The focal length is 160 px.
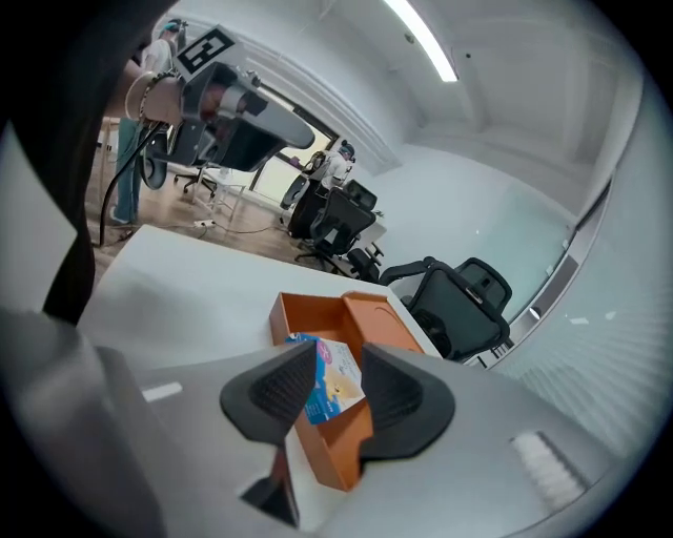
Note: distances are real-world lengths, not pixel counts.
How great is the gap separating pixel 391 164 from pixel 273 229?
2.575m

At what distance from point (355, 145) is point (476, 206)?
7.539 feet

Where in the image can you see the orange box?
(331, 461)

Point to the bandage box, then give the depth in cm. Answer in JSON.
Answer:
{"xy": [337, 389], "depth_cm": 14.5}

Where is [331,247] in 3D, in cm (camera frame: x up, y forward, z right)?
(19.6, 173.5, -7.8)

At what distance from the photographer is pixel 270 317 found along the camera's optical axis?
253mm

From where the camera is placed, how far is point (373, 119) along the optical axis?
85.72 inches

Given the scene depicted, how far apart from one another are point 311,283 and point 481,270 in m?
0.780

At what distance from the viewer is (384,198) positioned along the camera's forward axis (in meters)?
2.705

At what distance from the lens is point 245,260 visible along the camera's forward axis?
0.331m

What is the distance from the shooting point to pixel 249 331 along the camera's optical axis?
220mm

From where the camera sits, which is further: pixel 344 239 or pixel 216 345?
pixel 344 239

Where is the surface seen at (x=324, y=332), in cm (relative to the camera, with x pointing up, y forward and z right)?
(-13.6, 30.4, -2.9)

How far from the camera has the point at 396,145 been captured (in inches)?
102.88

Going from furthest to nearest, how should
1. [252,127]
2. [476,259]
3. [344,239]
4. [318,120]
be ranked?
[318,120] → [344,239] → [476,259] → [252,127]

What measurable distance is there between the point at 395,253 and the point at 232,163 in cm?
232.9

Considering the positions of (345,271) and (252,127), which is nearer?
(252,127)

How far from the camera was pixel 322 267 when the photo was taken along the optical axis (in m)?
2.091

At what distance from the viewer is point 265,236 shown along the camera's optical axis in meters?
1.865
